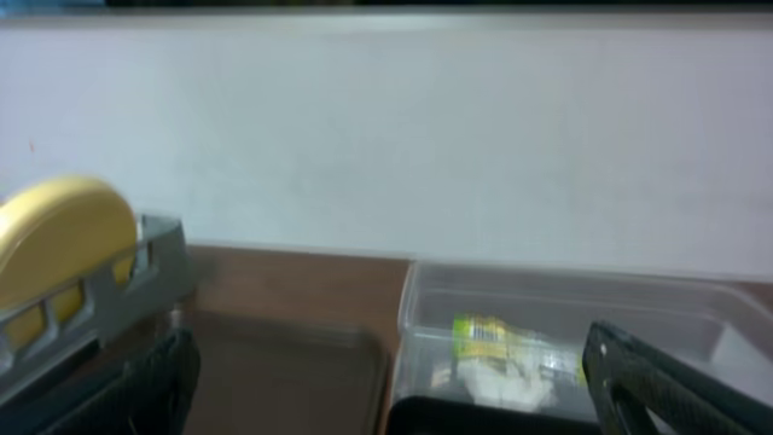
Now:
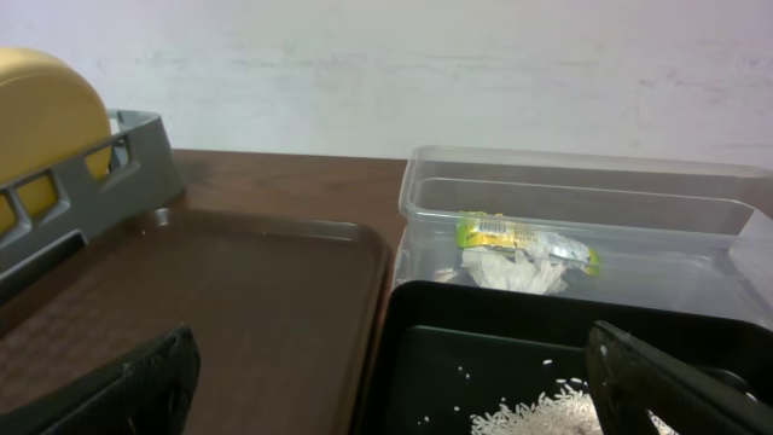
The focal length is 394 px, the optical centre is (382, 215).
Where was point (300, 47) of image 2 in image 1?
[310, 159]
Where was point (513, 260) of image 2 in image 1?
[505, 372]
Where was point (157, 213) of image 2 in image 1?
[170, 315]
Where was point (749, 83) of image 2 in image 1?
[712, 197]
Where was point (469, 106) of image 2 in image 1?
[463, 212]
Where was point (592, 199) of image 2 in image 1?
[577, 311]
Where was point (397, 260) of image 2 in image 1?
[396, 370]
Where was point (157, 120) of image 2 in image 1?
[178, 226]
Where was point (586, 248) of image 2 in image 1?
[575, 359]
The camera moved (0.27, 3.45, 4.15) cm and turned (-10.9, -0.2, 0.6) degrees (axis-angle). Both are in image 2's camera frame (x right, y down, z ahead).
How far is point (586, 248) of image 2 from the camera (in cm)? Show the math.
Same point in image 1: (575, 359)
Lens distortion: small
Corrected for the turn = (575, 359) rotated by (10.9, 0.2, -0.6) degrees = (568, 277)
Disparity in y = 277 - 248 = 29 px
Pixels from centre = 277 - 215 = 62 px
Depth = (focal length · move down - pixels from centre · move ahead) / disparity = (394 · 3.45 - 62 · 4.15) / 29 = (1359.3 - 257.3) / 29 = 1102 / 29 = 38.0 cm
